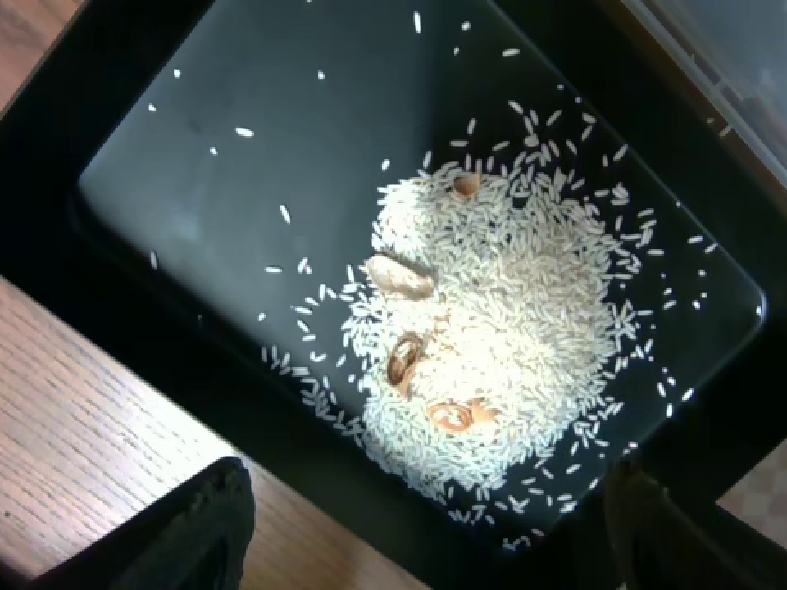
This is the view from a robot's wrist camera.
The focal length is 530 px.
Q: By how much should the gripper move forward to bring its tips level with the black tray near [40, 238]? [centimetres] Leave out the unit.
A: 10.9
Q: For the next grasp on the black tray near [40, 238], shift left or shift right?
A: left
